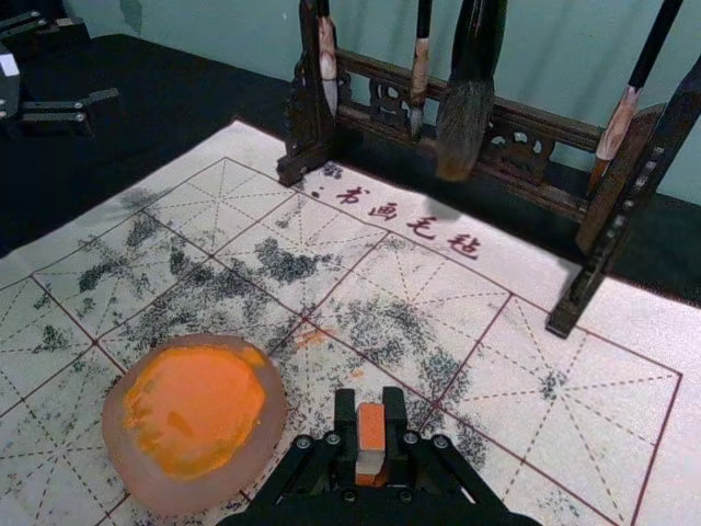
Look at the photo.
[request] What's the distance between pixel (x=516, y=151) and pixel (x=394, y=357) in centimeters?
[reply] 14.8 cm
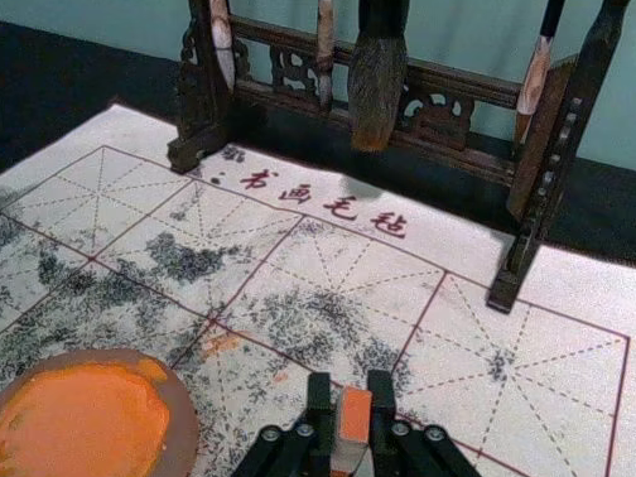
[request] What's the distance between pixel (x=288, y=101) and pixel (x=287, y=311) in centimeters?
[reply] 14.7 cm
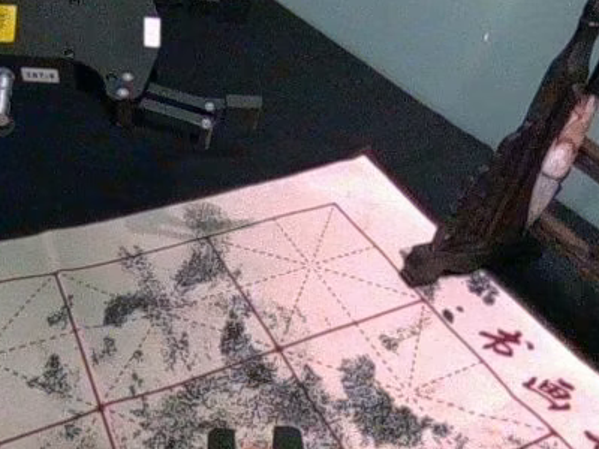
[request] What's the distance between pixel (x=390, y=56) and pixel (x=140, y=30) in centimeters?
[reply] 33.5 cm
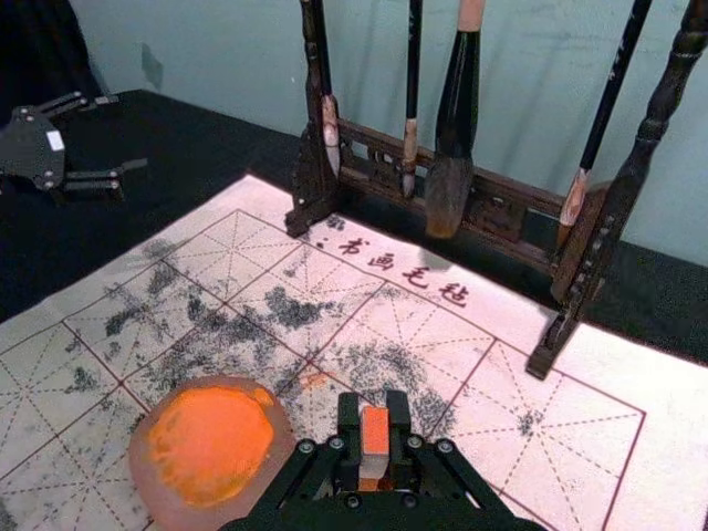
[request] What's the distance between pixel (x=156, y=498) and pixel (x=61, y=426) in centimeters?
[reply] 10.6 cm
